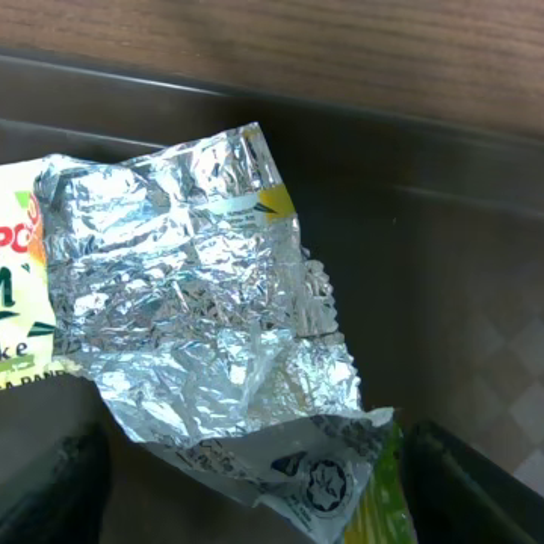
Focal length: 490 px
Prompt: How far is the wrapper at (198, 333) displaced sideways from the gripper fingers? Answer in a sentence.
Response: With respect to the gripper tips, the lateral displacement of the wrapper at (198, 333) is 1.2 cm to the left.

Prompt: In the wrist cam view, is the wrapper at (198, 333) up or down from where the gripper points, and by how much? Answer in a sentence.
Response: In the end effector frame, the vertical misalignment between the approach axis and the wrapper at (198, 333) is 0.7 cm up.

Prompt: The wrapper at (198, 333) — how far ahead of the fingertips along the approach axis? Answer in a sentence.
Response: The along-axis distance from the fingertips to the wrapper at (198, 333) works out to 2.9 cm.

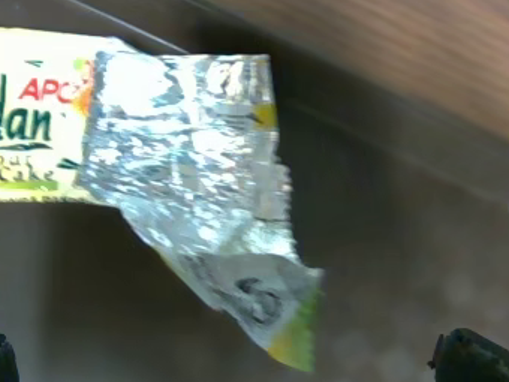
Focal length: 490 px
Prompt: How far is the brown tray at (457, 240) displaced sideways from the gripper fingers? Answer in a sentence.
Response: With respect to the gripper tips, the lateral displacement of the brown tray is 9.1 cm to the right.

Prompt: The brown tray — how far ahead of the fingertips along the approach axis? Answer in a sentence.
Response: The along-axis distance from the fingertips to the brown tray works out to 8.8 cm.

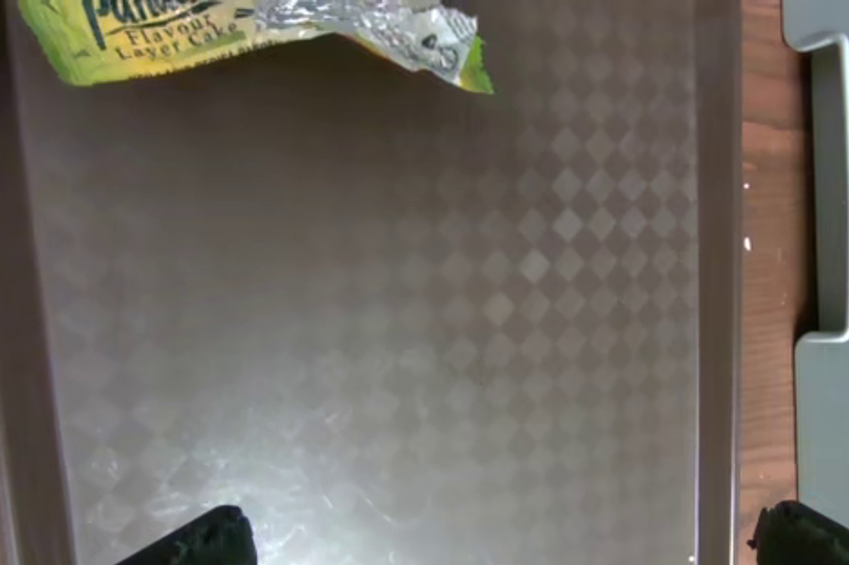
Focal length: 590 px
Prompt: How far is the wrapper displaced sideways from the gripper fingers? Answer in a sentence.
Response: With respect to the gripper tips, the lateral displacement of the wrapper is 12.5 cm to the left.

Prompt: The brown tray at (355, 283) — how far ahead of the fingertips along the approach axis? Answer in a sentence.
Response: The along-axis distance from the fingertips to the brown tray works out to 14.4 cm.

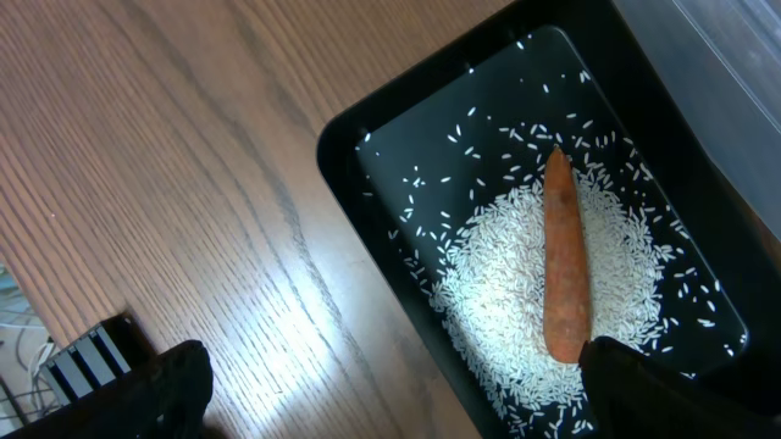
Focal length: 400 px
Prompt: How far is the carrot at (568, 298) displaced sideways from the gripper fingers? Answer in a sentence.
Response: With respect to the gripper tips, the lateral displacement of the carrot is 10.3 cm to the right.

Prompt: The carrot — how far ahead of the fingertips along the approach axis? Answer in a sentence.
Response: The along-axis distance from the fingertips to the carrot works out to 11.8 cm.

